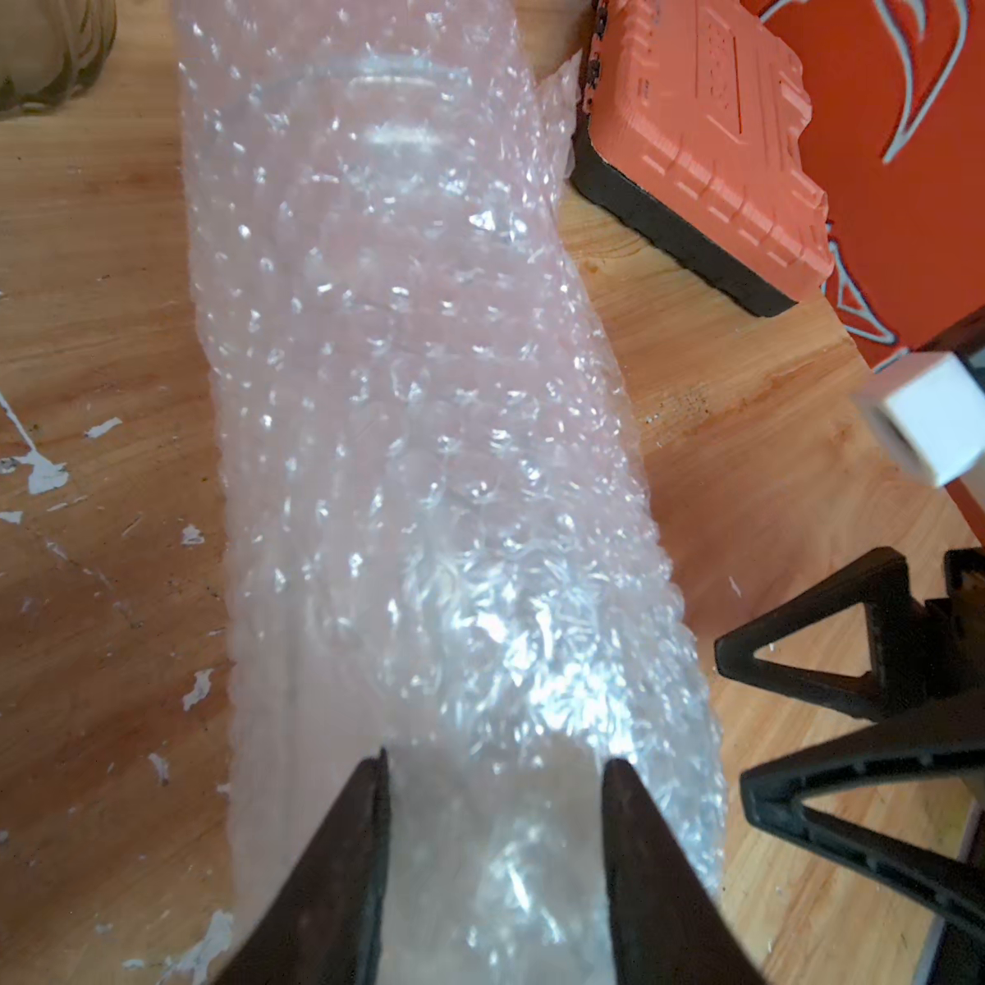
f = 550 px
The bubble wrap at (458, 607) is placed, relative to the orange tool case at (694, 121), to the left in this shot.
best vertical move in the frame to get away from the orange tool case at (694, 121): down
In image terms, the vertical direction the orange tool case at (694, 121) must move to reach the bubble wrap at (458, 607) is down.
Judged by distance to the camera, the orange tool case at (694, 121) versus the bubble wrap at (458, 607) is farther.
